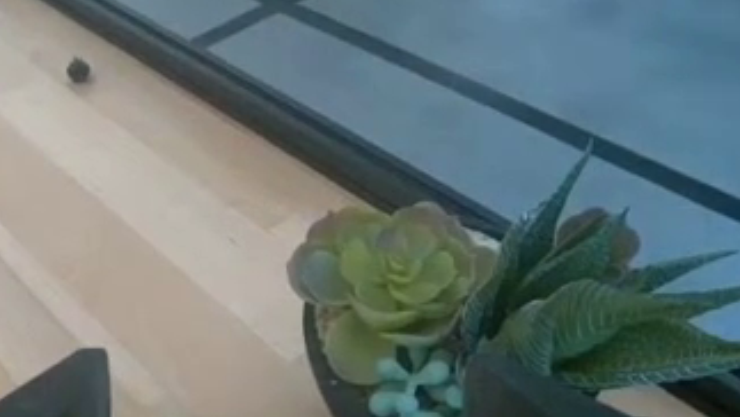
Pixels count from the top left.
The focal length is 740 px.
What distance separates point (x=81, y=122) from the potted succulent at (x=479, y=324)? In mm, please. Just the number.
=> 303
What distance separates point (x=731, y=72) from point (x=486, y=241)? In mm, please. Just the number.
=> 2006
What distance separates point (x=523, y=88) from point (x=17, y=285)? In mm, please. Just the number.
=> 1786
